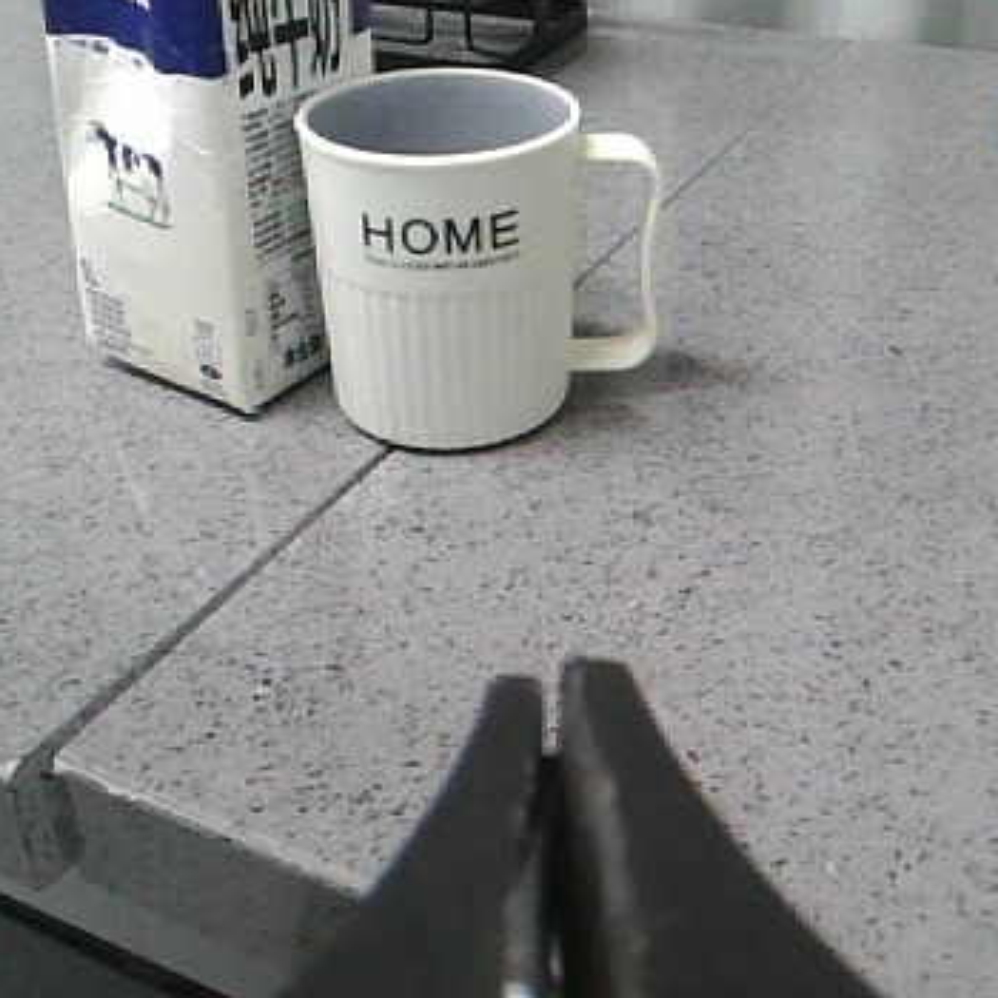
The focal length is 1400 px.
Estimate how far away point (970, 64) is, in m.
0.748
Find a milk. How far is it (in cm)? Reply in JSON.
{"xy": [192, 101], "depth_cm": 39.1}
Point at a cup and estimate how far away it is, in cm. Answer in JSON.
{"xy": [454, 258], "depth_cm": 39.0}
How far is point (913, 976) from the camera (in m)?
0.267
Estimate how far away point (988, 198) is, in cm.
59.0
